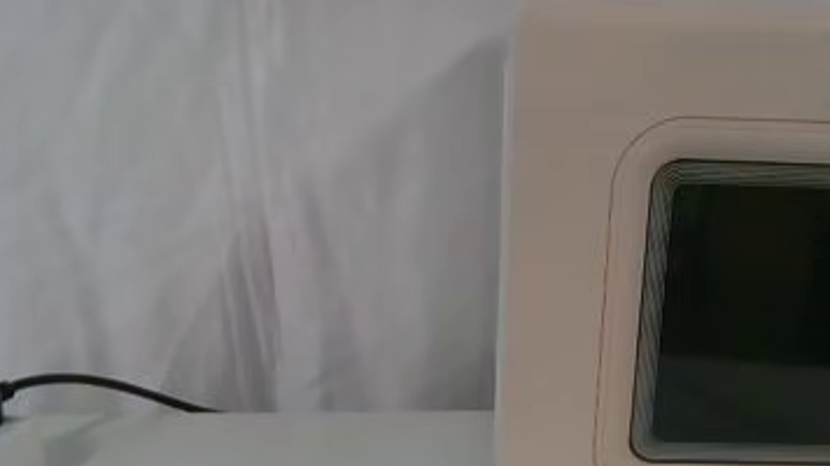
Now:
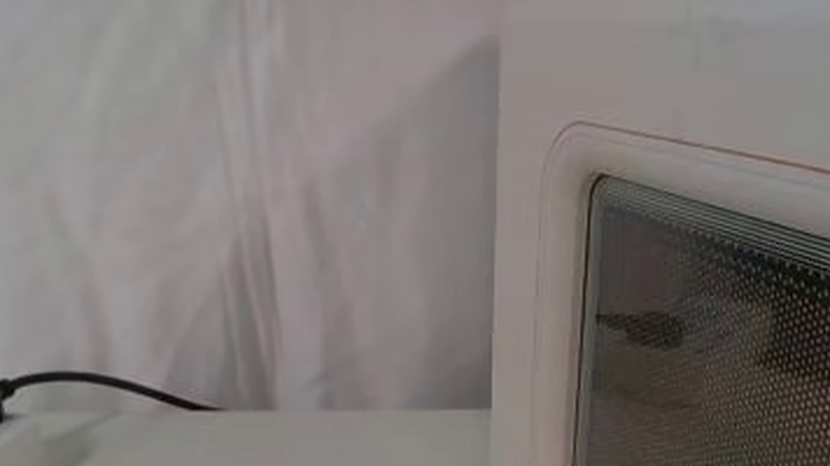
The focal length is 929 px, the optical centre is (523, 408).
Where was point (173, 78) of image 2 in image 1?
[173, 80]
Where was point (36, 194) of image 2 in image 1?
[35, 196]
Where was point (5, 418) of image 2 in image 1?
[5, 420]
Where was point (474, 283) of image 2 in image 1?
[474, 284]
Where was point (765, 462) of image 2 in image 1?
moved
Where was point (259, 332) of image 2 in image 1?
[259, 333]
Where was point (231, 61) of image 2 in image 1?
[231, 63]
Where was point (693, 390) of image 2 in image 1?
moved
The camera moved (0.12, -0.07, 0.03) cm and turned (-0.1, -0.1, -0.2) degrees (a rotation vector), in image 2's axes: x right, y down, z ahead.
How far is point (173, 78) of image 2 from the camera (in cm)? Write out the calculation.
Match in image 1: (173, 80)
Lens distortion: small
Without the rotation = (173, 80) rotated by (0.1, 0.1, 0.2) degrees = (176, 77)
Parallax in x = 176 - 173 = 3 px, too small to triangulate
Depth by eye: about 59.9 cm
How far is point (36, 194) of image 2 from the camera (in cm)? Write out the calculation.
Match in image 1: (35, 196)
Lens distortion: small
Without the rotation = (35, 196) rotated by (0.1, 0.1, 0.2) degrees = (38, 193)
Parallax in x = 38 - 36 = 2 px, too small to triangulate
Depth by eye: about 61.1 cm
